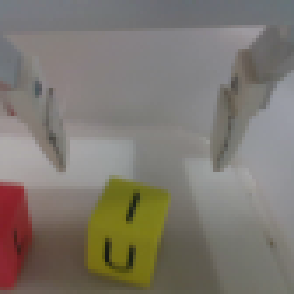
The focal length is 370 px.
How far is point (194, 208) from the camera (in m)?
0.240
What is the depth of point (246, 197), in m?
0.253
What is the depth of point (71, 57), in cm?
27.4
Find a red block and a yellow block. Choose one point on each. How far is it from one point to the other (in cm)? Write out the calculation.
Red block: pixel (12, 225), depth ≈ 17.0 cm
Yellow block: pixel (127, 229), depth ≈ 17.5 cm
Offset across the image ≈ 5.3 cm
Depth offset = 17.5 - 17.0 = 0.5 cm
Straight-line distance = sqrt(offset across the image^2 + depth offset^2) = sqrt(5.3^2 + 0.5^2) = 5.3 cm
